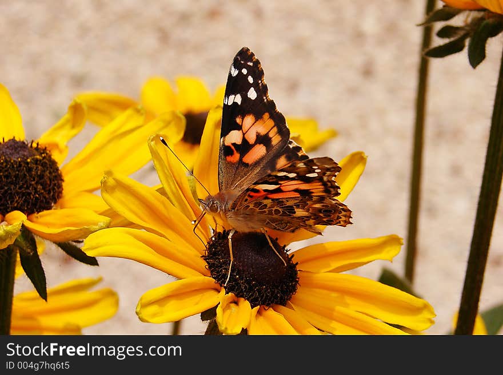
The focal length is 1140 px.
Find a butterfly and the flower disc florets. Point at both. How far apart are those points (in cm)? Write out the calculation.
Butterfly: at (268, 165), depth ~ 22.7 cm
Flower disc florets: at (252, 268), depth ~ 22.0 cm
Offset across the image ~ 2.0 cm
Depth offset = 22.7 - 22.0 = 0.7 cm
Total distance = sqrt(offset across the image**2 + depth offset**2) = sqrt(2.0**2 + 0.7**2) = 2.1 cm
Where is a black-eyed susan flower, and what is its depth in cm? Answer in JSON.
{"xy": [254, 260], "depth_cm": 22.1}
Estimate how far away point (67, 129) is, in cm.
25.0
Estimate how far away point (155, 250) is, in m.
0.211
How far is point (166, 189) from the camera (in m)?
0.217
